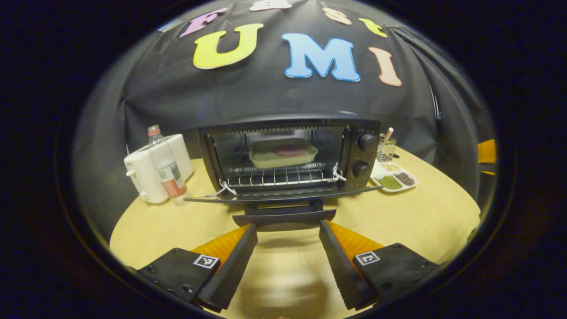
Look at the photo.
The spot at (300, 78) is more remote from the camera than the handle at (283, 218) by 13.7 in.
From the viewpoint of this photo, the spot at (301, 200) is 7.8 in away.
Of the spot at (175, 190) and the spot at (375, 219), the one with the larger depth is the spot at (175, 190).
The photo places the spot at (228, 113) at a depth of 20.9 in.
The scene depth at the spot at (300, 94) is 20.5 in.
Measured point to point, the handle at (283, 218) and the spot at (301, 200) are 2.5 in apart.
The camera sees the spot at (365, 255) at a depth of 2.4 in.
